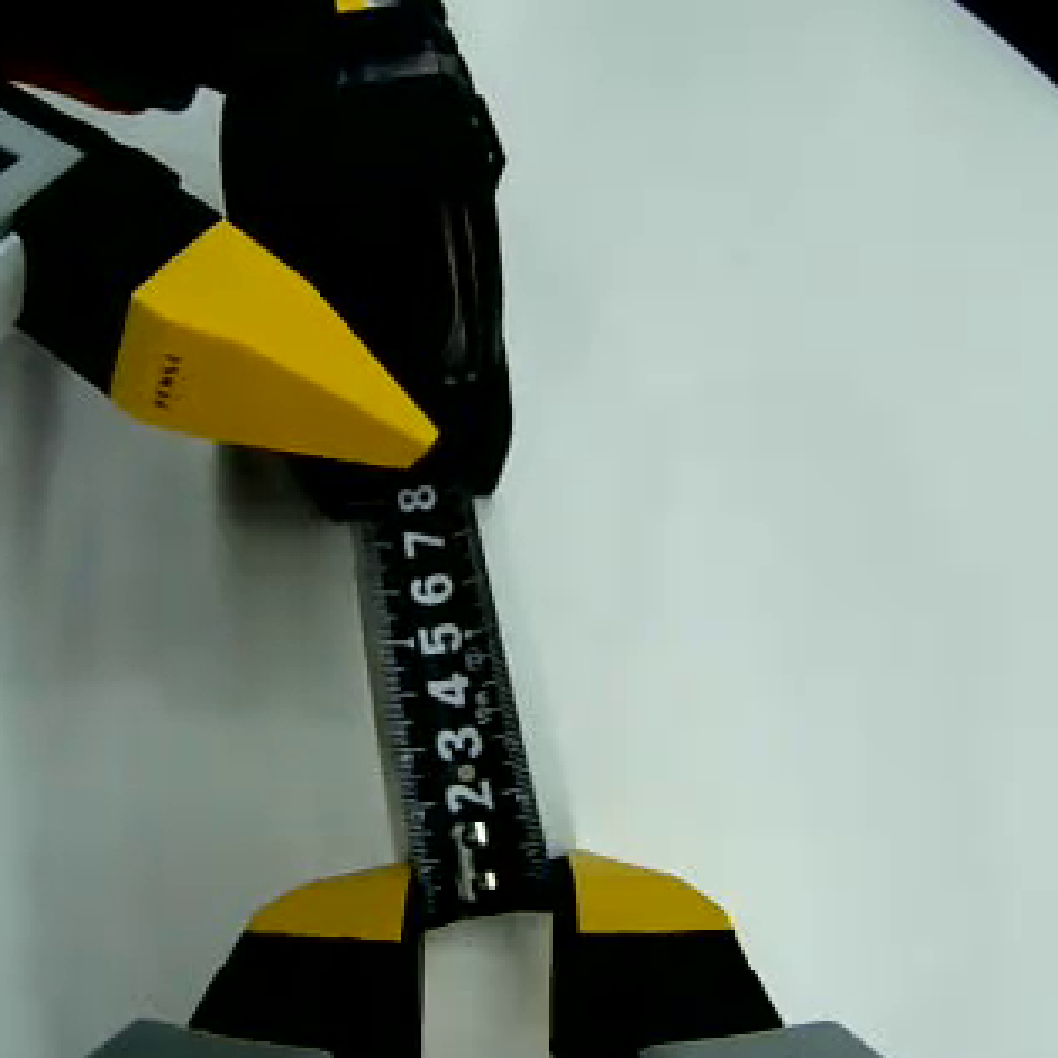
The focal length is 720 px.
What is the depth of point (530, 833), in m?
0.110
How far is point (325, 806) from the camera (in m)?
0.132
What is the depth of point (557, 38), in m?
0.233
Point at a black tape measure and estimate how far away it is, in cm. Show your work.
Pixel: (449, 719)
Edge pixels: (379, 718), (511, 690)
Size in pixels = sqrt((511 - 379)^2 + (718 - 690)^2) = 135 px
Actual size: about 2.3 cm
Distance from the camera = focal length * actual size / size in pixels = 720 * 2.3 / 135 = 12.3 cm
